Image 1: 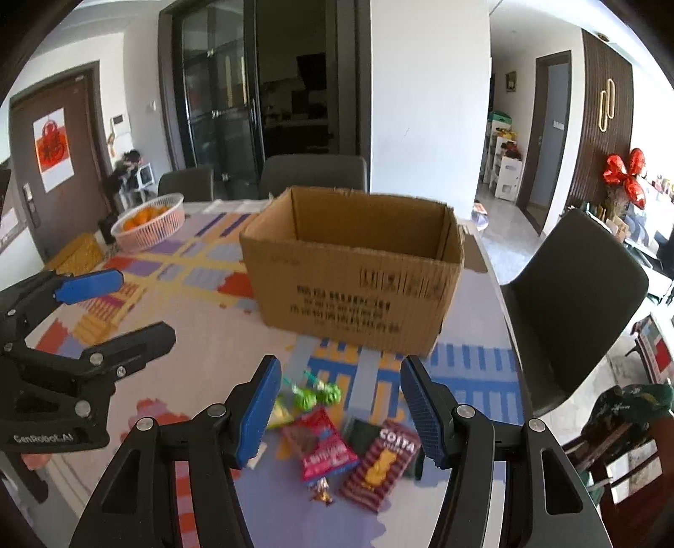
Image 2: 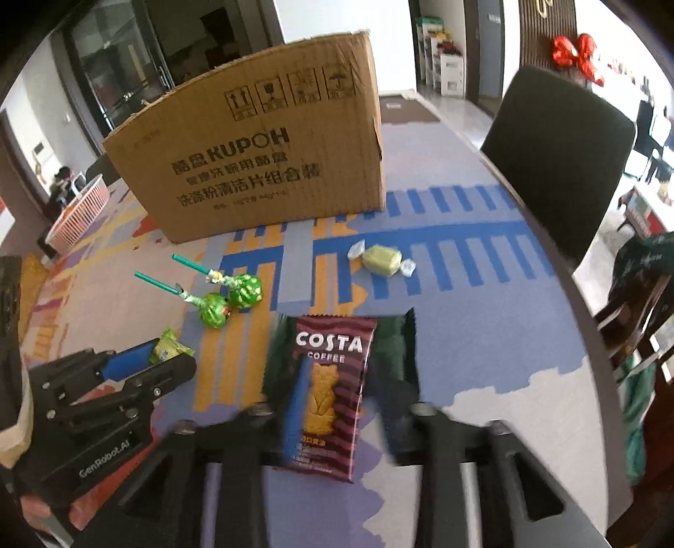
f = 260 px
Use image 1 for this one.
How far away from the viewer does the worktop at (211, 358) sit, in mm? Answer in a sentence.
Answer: The camera sees the worktop at (211, 358) at a depth of 316 mm.
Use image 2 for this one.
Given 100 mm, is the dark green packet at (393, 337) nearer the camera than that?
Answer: No
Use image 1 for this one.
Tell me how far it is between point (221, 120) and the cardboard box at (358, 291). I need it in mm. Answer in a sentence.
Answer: The segment joining point (221, 120) and the cardboard box at (358, 291) has a length of 1848 mm.
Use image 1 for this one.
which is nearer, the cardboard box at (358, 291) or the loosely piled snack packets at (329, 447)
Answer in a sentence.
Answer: Of the cardboard box at (358, 291) and the loosely piled snack packets at (329, 447), the lower depth value goes to the loosely piled snack packets.
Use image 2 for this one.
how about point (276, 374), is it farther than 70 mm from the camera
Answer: Yes
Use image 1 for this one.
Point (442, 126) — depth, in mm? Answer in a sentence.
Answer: Relative to the camera, point (442, 126) sits at a depth of 1051 mm.
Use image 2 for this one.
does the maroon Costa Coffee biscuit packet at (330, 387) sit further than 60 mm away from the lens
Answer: Yes
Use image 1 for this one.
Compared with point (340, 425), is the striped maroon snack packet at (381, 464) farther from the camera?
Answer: No
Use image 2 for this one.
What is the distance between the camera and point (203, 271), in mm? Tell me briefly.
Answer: The camera depth at point (203, 271) is 146 mm.
